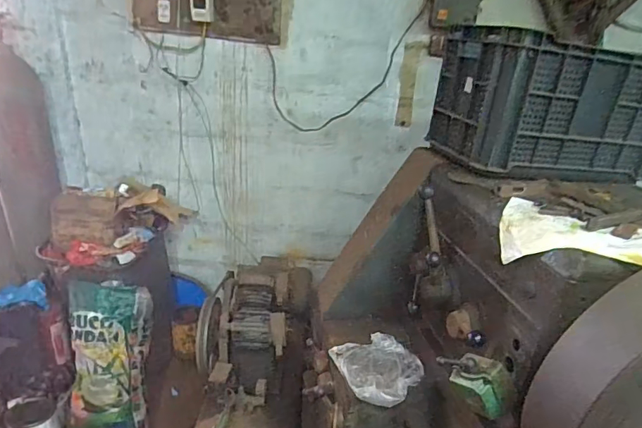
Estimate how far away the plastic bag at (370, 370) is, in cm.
118.3
